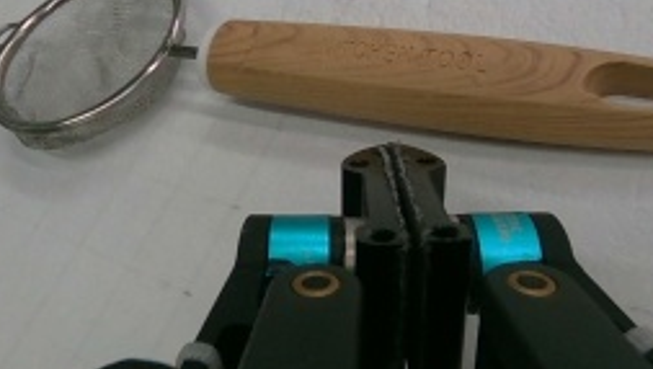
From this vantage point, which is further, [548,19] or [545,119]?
[548,19]

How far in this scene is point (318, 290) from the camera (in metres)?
0.068

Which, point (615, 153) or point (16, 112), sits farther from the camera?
point (16, 112)

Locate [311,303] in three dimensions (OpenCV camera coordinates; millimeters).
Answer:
(-2, 14, 65)

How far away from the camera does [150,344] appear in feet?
0.425

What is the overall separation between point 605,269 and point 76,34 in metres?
0.181

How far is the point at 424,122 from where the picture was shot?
0.416ft

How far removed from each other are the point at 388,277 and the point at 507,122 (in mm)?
59

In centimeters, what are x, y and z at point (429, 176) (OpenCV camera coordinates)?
(1.7, -0.1, 9.2)

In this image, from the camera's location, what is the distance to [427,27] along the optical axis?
0.148 m

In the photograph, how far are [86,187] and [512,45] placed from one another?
12.2 centimetres

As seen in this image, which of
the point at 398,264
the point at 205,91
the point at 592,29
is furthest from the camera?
the point at 205,91

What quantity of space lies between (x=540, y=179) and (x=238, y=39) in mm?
79

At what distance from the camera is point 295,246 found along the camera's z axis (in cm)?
8.3

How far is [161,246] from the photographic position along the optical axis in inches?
5.61

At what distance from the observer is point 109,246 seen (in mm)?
148

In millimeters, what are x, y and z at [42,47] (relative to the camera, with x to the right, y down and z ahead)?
(-99, -48, 195)

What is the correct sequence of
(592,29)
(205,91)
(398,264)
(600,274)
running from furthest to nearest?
(205,91), (592,29), (600,274), (398,264)

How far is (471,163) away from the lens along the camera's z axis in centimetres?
12.4

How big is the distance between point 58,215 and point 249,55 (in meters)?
0.074

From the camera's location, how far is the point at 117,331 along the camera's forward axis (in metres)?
0.134
